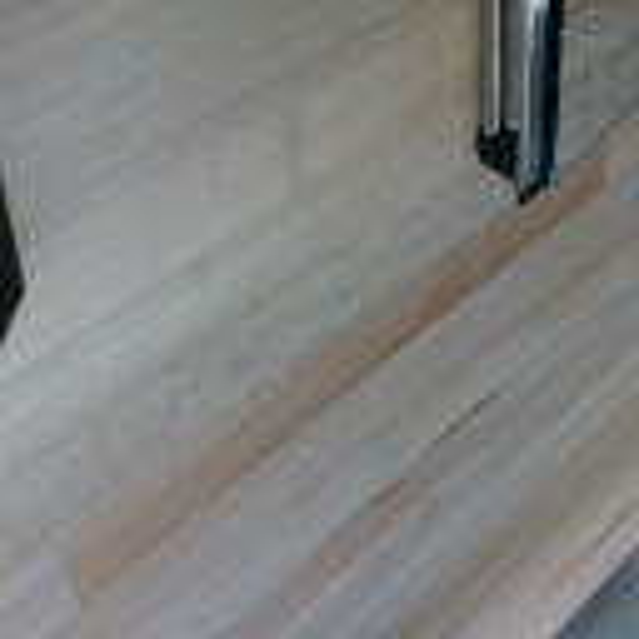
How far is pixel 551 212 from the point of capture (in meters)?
0.422

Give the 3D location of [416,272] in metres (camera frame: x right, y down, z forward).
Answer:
(0.059, -0.021, 0.374)

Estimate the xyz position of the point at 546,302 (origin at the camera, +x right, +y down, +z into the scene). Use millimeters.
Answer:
(165, -9, 453)

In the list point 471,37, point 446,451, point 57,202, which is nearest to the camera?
point 57,202

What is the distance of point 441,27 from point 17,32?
0.668 feet

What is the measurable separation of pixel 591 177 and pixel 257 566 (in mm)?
298

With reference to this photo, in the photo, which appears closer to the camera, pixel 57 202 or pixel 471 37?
pixel 57 202

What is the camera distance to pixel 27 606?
303mm

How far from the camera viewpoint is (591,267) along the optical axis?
1.538 feet

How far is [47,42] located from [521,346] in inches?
13.64

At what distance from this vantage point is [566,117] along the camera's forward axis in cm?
39.0

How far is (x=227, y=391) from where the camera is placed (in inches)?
12.93

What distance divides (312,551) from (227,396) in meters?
0.118

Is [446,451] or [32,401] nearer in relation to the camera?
[32,401]

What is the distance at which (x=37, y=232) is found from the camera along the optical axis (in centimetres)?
25.9

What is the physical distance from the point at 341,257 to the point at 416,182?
5.5 centimetres

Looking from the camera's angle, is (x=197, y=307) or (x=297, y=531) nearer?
(x=197, y=307)

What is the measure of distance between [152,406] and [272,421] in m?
0.072

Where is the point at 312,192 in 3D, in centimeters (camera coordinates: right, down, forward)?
(-0.4, -4.9, 31.8)

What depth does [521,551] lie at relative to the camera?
0.553 metres

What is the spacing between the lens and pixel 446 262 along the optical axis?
0.385m

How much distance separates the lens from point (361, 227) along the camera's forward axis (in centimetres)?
34.2

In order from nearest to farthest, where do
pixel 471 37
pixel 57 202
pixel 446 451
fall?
pixel 57 202 < pixel 471 37 < pixel 446 451
